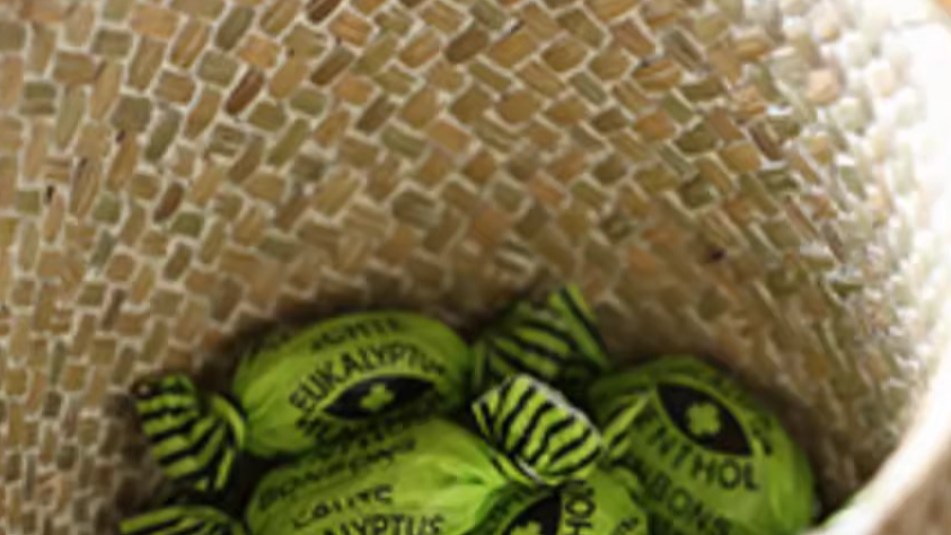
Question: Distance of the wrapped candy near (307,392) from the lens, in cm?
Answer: 42.1 cm

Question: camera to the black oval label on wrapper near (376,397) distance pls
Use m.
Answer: 0.423 m

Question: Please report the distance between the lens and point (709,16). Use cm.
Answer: 39.9 cm

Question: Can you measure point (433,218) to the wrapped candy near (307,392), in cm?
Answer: 2.9 cm

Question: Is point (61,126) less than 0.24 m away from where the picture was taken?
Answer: no

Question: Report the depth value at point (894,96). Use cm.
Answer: 37.4 cm

